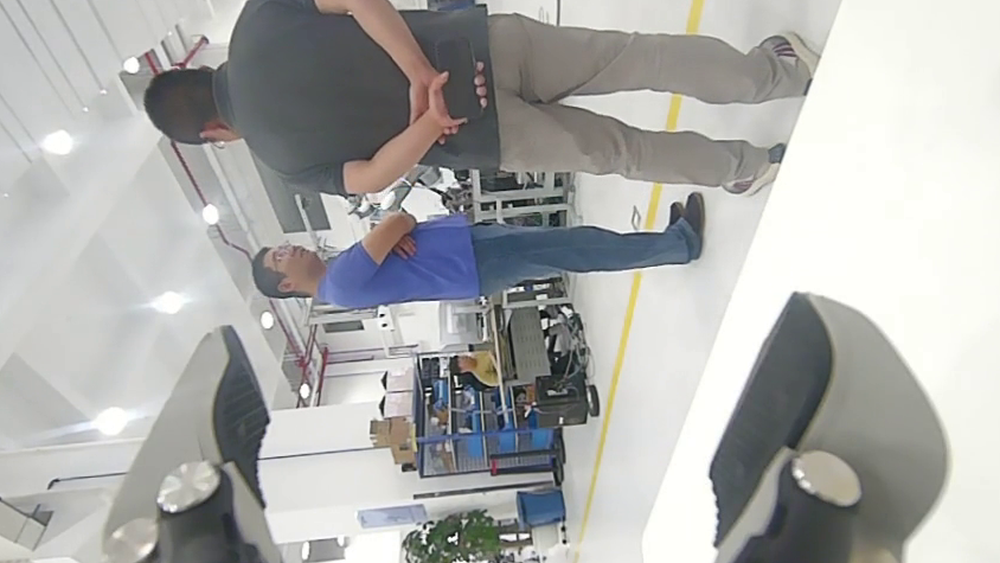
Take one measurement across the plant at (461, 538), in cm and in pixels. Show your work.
Real size: about 111.9 cm
Edge pixels: (404, 554), (499, 528)
Size in the image = sqrt((499 - 404)^2 + (554 - 528)^2) = 98 px
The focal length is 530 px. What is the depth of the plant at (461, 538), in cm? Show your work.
Distance = focal length * real size / size in the image = 530 * 111.9 / 98 = 605.2 cm
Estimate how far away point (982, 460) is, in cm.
28.2
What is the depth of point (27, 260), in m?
3.360
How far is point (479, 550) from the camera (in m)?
5.910
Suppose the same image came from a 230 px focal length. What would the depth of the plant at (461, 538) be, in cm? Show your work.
Distance = focal length * real size / size in the image = 230 * 111.9 / 98 = 262.6 cm
